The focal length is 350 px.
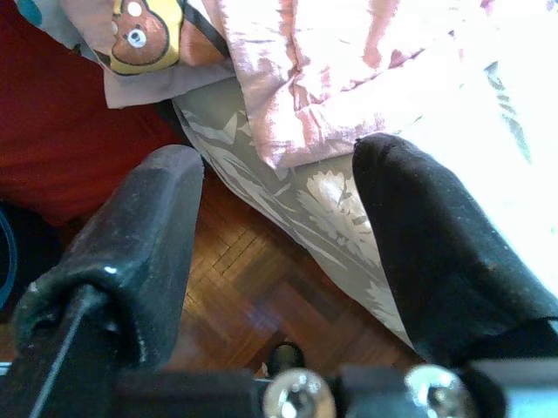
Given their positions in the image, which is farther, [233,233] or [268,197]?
[233,233]

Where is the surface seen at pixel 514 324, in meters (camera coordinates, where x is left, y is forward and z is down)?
(-0.038, 0.055, 0.019)

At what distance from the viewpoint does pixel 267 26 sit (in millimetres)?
280

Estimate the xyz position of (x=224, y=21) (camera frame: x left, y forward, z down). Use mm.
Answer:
(42, 278, -151)

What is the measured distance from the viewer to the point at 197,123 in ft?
1.324

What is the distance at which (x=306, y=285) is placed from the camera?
0.701 meters

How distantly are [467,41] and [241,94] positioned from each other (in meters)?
0.208

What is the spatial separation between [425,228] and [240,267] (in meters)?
0.673

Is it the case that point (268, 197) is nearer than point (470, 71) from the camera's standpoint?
No

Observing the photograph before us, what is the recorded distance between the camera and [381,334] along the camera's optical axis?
671 mm

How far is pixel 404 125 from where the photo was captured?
30.3 cm

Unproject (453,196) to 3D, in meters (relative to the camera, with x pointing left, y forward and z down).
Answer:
(-0.033, 0.064, -0.002)

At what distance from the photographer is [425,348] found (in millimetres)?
69

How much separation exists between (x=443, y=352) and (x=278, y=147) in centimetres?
25.5

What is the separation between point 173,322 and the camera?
0.071m

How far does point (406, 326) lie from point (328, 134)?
24.1 cm

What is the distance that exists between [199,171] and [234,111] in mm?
268

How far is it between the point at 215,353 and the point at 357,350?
27.8 cm

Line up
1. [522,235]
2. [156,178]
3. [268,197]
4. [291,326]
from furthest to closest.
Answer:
[291,326], [268,197], [522,235], [156,178]

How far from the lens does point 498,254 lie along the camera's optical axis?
56mm

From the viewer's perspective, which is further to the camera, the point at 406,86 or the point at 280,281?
the point at 280,281

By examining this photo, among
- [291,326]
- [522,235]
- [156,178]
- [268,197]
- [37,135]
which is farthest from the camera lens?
[291,326]

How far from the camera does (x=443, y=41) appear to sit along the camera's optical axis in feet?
0.970
